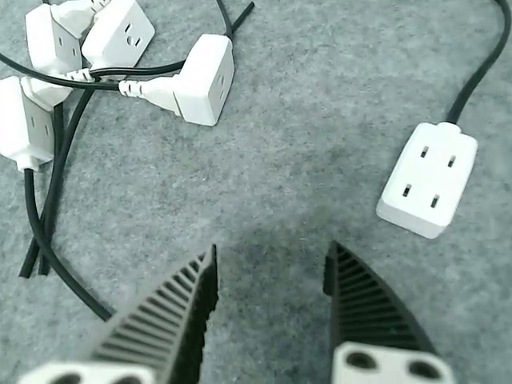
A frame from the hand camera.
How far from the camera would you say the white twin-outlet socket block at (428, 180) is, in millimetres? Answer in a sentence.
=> Relative to the camera, the white twin-outlet socket block at (428, 180) sits at a depth of 159mm.
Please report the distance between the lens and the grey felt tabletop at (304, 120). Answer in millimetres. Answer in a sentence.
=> The distance from the camera to the grey felt tabletop at (304, 120) is 209mm.
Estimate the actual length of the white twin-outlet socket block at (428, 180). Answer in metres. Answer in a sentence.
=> At full length, the white twin-outlet socket block at (428, 180) measures close to 0.056m.
